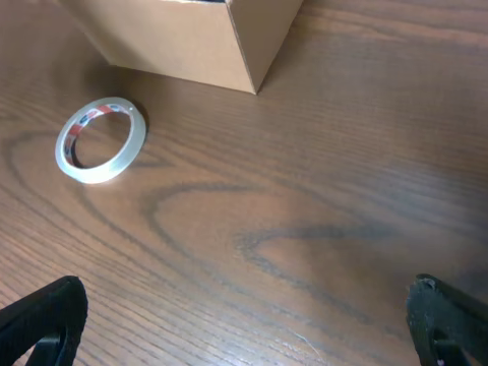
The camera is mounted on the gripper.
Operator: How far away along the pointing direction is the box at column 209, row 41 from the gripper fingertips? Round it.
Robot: 22 cm.
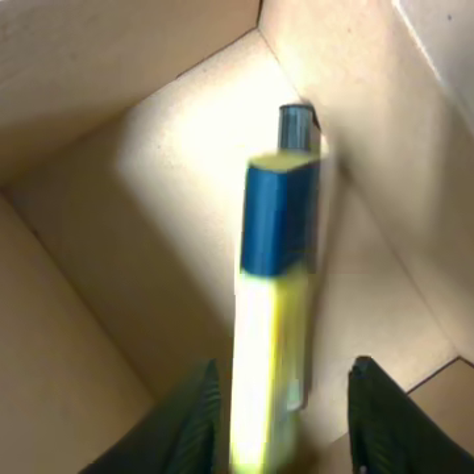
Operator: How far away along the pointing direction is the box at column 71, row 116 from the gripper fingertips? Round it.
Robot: 8 cm.
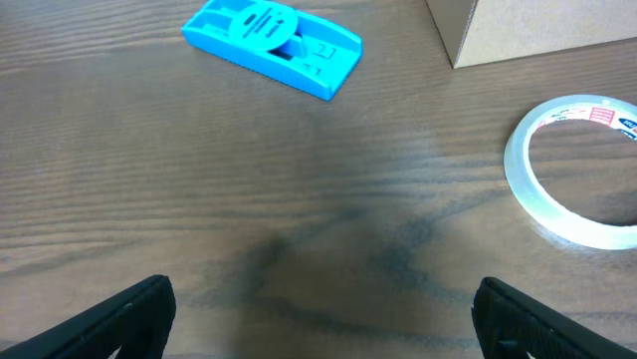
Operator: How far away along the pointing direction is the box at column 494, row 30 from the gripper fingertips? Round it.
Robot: 16 cm.
